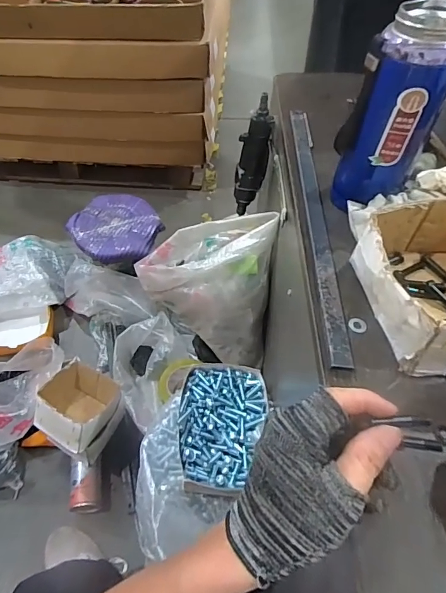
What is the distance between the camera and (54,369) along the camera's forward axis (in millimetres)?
840

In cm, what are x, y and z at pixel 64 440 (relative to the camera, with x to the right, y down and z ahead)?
(-30.6, 26.5, 78.8)

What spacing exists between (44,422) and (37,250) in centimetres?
56.0

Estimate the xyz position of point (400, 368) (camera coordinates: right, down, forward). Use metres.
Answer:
(0.150, 0.057, 0.410)

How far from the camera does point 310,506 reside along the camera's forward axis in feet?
0.98

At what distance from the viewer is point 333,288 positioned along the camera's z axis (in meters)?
0.45

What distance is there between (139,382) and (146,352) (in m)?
0.08

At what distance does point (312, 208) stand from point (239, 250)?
183mm

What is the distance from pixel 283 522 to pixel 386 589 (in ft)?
0.26

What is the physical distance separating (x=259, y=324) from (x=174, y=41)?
2.866 ft

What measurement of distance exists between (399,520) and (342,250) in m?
0.26

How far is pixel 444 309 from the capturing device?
452 mm

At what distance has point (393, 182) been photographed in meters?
0.50

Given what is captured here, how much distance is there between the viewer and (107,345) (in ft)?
3.56

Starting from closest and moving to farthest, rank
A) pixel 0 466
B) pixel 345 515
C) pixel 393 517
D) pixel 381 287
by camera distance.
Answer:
pixel 345 515 < pixel 393 517 < pixel 381 287 < pixel 0 466

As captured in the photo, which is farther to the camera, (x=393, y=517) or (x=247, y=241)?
(x=247, y=241)

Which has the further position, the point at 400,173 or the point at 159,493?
the point at 159,493

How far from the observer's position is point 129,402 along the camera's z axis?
3.042 ft

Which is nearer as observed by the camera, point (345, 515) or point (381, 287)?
point (345, 515)

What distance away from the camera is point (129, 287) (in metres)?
1.10

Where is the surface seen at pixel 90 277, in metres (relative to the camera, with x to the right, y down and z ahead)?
(-0.368, -0.056, 1.084)

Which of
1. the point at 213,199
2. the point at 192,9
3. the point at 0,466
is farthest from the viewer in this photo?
the point at 213,199

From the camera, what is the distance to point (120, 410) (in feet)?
2.95
